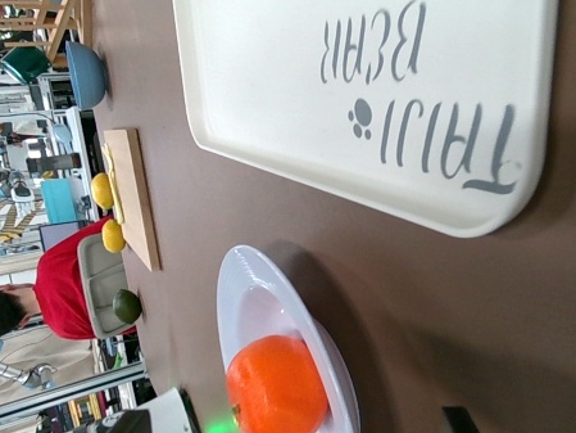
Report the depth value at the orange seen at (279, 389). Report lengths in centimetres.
30.6 cm.

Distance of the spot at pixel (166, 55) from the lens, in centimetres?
56.9 cm.

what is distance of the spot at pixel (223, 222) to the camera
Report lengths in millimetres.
484 mm.

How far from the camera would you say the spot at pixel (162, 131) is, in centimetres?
65.7 cm.

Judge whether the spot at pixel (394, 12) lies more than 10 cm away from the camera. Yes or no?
Yes.

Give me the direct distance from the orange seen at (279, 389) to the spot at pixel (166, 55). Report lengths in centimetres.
40.8 cm.

